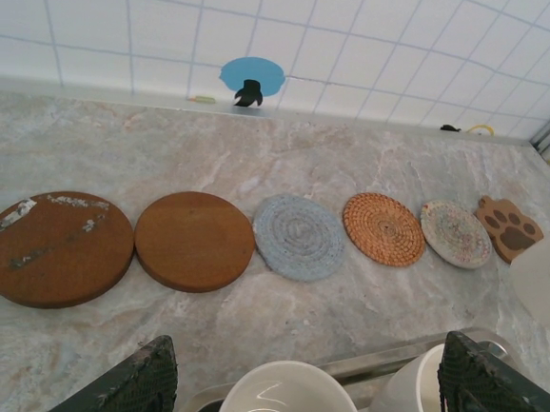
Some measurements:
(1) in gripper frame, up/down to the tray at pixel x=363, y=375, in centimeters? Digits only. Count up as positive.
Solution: -19.6
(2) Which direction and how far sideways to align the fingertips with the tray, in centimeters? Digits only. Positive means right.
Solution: 5.1
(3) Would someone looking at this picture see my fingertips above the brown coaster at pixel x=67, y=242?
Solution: no
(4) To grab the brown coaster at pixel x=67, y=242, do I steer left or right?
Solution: left
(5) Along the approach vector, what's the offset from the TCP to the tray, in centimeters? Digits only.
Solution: 16.1
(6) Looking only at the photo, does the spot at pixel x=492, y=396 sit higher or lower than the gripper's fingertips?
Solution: lower
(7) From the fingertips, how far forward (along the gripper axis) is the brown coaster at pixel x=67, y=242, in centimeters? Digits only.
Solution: 19.5
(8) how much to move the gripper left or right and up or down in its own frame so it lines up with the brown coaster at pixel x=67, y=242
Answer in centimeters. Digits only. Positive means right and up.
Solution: -19.8, -8.0
